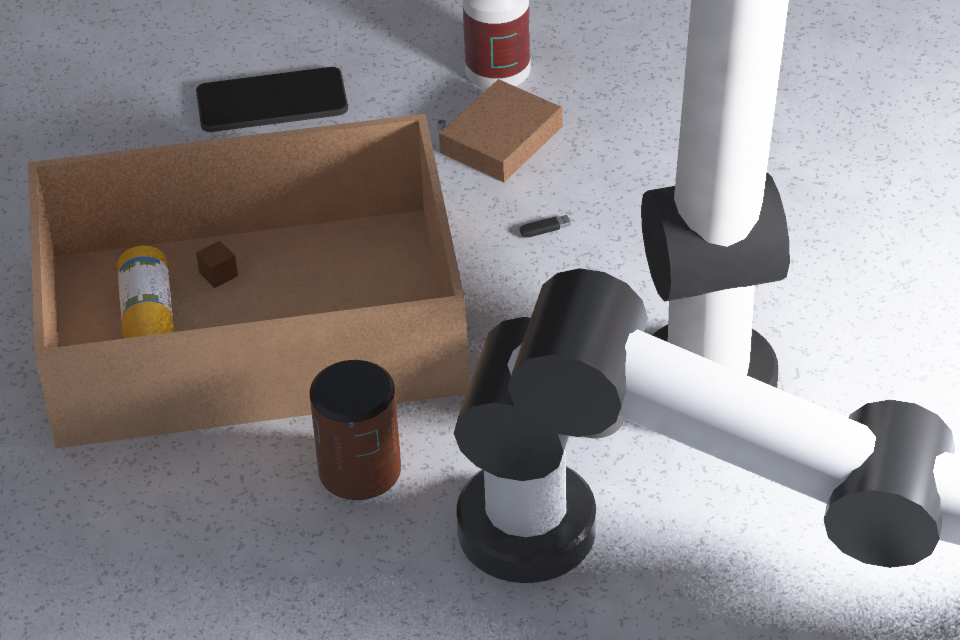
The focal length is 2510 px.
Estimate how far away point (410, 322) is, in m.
2.234
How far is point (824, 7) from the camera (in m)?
2.696
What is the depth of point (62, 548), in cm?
219.4
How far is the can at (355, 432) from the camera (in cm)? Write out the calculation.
Physical size ≈ 12.6 cm
Opposite edges: (349, 360), (361, 499)
Apparent size = √((361 − 349)² + (499 − 360)²) = 140 px
Depth = focal length × physical size ÷ apparent size = 2510 × 12.6 ÷ 140 = 225.9 cm
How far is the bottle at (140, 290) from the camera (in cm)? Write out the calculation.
Physical size ≈ 4.7 cm
Opposite edges: (119, 293), (169, 288)
Apparent size = √((169 − 119)² + (293 − 288)²) = 50 px
Depth = focal length × physical size ÷ apparent size = 2510 × 4.7 ÷ 50 = 235.9 cm
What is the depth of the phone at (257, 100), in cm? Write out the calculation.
Physical size ≈ 15.2 cm
Opposite edges: (198, 108), (344, 89)
Apparent size = √((344 − 198)² + (108 − 89)²) = 147 px
Depth = focal length × physical size ÷ apparent size = 2510 × 15.2 ÷ 147 = 259.5 cm
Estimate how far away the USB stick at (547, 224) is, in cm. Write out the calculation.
Physical size ≈ 5.1 cm
Opposite edges: (520, 232), (569, 219)
Apparent size = √((569 − 520)² + (232 − 219)²) = 51 px
Depth = focal length × physical size ÷ apparent size = 2510 × 5.1 ÷ 51 = 251.0 cm
